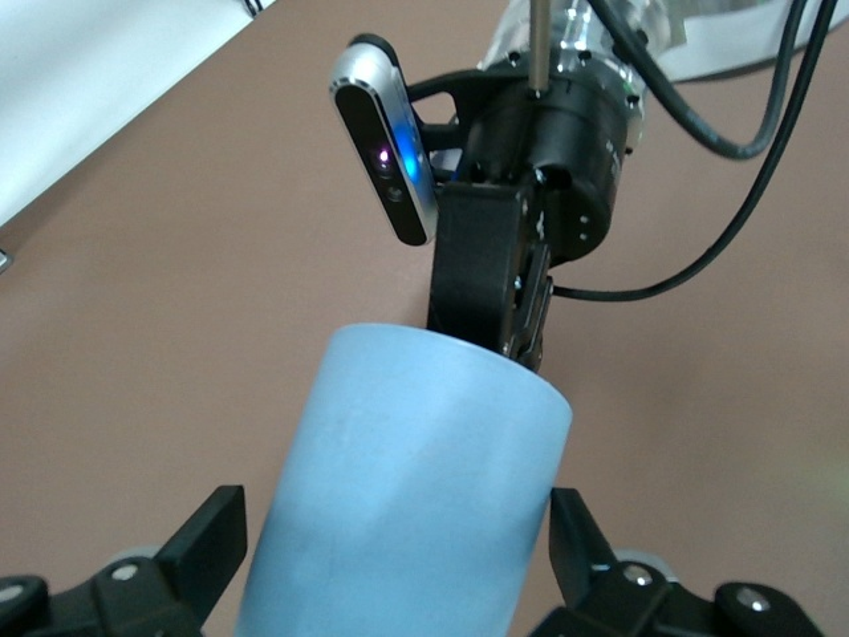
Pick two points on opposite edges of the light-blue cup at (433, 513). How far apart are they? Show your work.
True span: about 7.1 cm
Opposite edges: (282, 468), (534, 544)
Apparent span = sqrt((534 - 282)^2 + (544 - 468)^2) = 263 px
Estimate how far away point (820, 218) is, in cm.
67.5
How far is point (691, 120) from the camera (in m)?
0.22
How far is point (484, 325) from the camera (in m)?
0.16
